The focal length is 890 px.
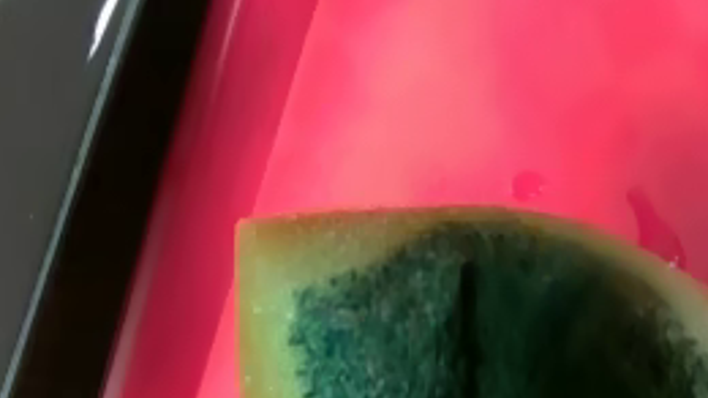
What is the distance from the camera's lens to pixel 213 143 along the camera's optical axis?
0.140 m

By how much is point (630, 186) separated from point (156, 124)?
76 mm

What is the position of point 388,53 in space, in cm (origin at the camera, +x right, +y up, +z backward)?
(0.6, 2.2, -14.0)

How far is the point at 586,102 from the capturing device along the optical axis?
0.142 m

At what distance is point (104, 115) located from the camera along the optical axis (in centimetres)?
14.0

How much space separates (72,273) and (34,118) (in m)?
0.024

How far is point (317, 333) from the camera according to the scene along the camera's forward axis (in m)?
0.075

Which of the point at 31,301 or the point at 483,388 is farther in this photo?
the point at 31,301

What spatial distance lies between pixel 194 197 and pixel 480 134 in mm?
46

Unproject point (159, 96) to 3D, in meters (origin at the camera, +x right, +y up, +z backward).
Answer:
(-0.029, 0.015, -0.139)

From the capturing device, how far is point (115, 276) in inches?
5.70

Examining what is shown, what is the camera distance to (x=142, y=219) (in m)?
0.143

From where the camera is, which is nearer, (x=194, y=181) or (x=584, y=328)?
(x=584, y=328)

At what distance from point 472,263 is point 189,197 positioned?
7.4 cm

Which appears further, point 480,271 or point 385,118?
point 385,118

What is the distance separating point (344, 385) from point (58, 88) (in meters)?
0.084

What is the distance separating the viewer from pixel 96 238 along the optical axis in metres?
0.144

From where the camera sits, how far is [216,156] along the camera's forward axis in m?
0.141

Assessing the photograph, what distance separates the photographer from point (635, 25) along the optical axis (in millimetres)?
140

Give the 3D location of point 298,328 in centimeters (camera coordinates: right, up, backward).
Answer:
(-0.5, -1.1, -7.6)
